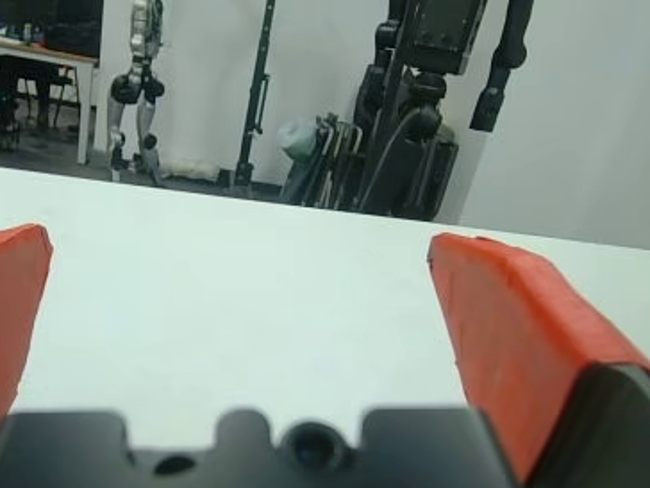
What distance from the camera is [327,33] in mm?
3254

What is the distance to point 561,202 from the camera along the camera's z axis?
2.552 metres

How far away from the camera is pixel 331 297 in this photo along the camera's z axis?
0.424 metres

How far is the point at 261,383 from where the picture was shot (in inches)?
11.19

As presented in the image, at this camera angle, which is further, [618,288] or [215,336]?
[618,288]

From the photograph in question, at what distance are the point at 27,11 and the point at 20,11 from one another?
0.047 m

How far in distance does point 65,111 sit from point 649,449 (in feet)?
14.547

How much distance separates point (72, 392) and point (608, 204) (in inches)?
108.58

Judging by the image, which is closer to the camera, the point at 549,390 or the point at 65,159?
the point at 549,390

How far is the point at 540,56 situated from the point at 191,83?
183.7 cm

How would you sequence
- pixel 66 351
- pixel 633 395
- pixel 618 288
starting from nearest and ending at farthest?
pixel 633 395, pixel 66 351, pixel 618 288

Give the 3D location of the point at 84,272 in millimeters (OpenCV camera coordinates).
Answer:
(-169, 19, 360)

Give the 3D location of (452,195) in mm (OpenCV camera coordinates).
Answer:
(553, -207, 2515)

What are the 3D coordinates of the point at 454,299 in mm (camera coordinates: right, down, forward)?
(29, 13, 128)

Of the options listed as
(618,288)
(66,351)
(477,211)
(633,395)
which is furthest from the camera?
(477,211)

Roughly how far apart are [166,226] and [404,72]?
1.375 m

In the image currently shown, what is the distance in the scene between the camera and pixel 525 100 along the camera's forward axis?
237.6 centimetres

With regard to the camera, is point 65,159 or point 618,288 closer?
point 618,288

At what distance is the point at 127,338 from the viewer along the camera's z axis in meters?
0.293

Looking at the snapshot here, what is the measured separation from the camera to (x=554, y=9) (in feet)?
7.537

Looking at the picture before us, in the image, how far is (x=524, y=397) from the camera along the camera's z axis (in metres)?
0.098

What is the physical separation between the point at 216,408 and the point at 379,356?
129 mm

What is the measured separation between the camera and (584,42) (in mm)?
2366
